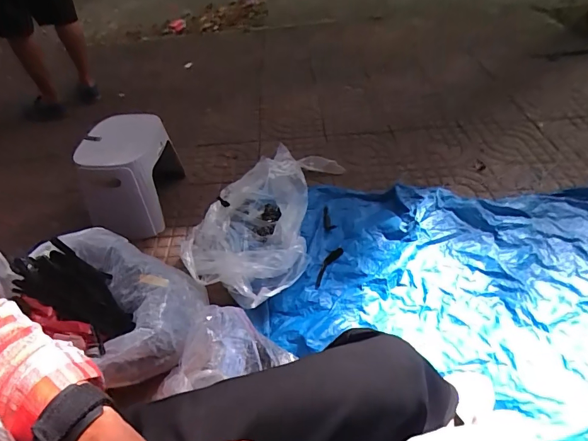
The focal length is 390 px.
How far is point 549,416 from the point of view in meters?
0.744

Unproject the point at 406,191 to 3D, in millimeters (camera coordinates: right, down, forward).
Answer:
(330, -85, 1185)

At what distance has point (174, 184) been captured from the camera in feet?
4.510

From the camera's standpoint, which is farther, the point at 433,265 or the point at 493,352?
the point at 433,265

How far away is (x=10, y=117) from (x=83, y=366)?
188.7 centimetres

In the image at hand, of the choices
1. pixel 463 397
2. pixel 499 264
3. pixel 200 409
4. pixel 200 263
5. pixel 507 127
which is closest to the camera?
pixel 200 409

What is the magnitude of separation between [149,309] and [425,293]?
0.643 metres

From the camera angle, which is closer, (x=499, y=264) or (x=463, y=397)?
(x=463, y=397)

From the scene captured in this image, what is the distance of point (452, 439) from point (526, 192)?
1063mm

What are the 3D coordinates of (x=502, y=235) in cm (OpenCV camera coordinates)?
(55.9, 4.0, 110.1)

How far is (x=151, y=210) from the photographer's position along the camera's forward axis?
3.718 ft

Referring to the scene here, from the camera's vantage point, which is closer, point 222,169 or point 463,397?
point 463,397

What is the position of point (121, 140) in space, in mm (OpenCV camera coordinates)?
(-496, -232, 1094)

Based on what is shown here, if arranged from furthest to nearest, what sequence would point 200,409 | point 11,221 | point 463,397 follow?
point 11,221 → point 463,397 → point 200,409

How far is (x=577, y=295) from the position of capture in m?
0.956

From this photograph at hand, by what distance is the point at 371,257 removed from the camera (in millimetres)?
1045

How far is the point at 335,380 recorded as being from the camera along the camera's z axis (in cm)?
38.1

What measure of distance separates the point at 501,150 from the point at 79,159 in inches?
52.10

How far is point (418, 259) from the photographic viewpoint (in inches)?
40.68

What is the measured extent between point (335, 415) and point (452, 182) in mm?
1078

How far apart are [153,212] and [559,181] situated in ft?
4.157

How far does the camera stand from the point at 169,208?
127.2 cm

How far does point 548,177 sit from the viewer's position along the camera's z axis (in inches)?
51.07
